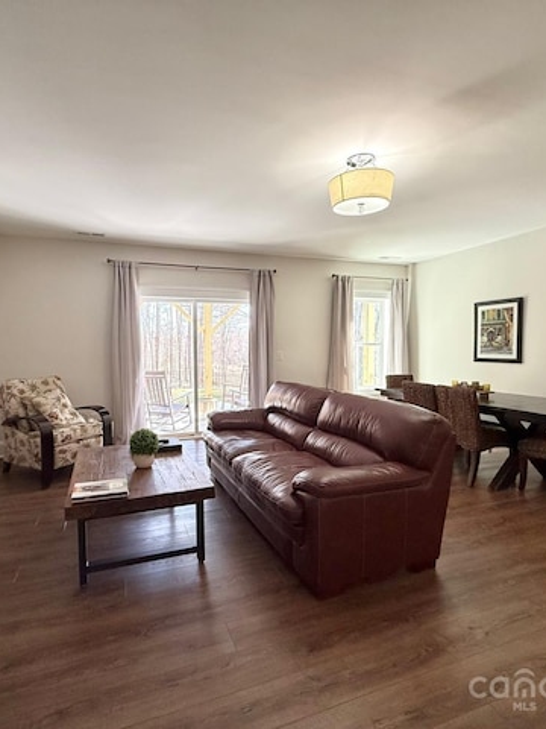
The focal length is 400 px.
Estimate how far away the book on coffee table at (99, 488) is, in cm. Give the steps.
Endpoints: (70, 492), (128, 487)
Actual size ≈ 31.6 cm
Size in the image = √((128 − 70)² + (492 − 487)²) = 58 px
Distance = focal length × actual size / size in the image = 400 × 31.6 / 58 = 217.9 cm
